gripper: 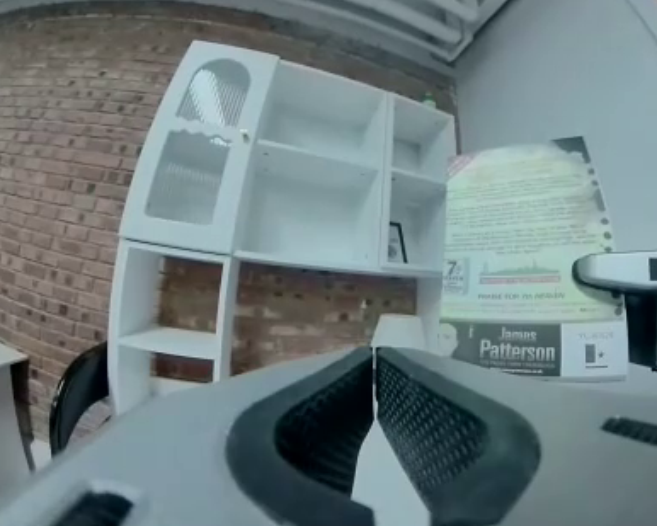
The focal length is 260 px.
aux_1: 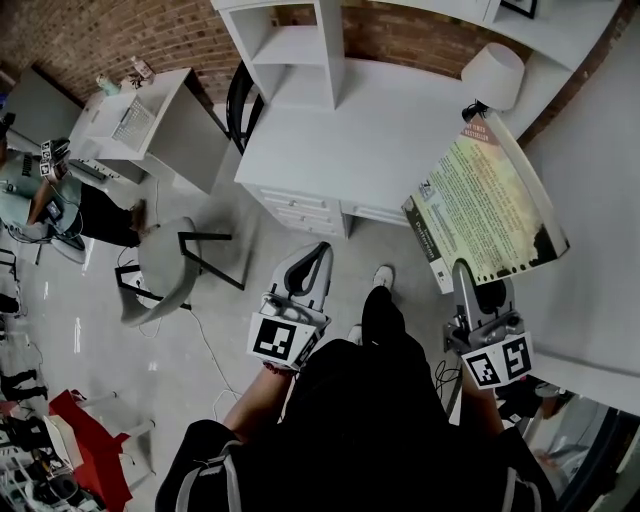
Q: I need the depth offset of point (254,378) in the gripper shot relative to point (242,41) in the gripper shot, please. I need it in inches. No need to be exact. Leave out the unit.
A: -35
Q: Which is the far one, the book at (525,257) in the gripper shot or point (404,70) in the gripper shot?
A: point (404,70) in the gripper shot
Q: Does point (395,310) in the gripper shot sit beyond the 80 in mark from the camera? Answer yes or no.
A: no
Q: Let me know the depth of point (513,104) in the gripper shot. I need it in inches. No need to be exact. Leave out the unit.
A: 34
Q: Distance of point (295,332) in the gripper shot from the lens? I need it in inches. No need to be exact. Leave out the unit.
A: 38
